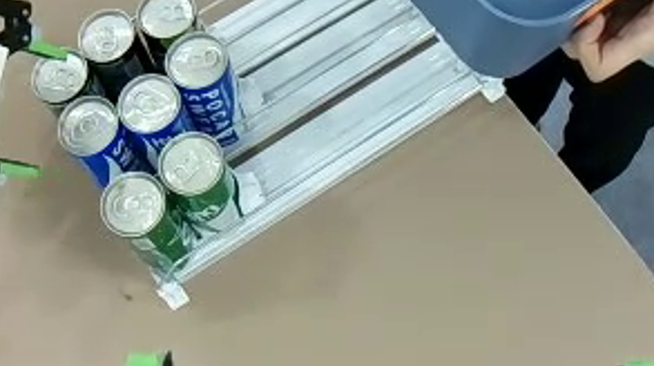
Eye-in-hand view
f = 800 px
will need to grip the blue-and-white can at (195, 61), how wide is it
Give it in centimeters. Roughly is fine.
Around 5 cm, I'd say.
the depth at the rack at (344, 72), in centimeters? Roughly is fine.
The rack at (344, 72) sits about 78 cm away.
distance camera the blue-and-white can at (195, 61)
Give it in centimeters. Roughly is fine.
About 64 cm.
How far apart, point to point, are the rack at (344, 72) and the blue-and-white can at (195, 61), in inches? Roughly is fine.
Approximately 7 in.
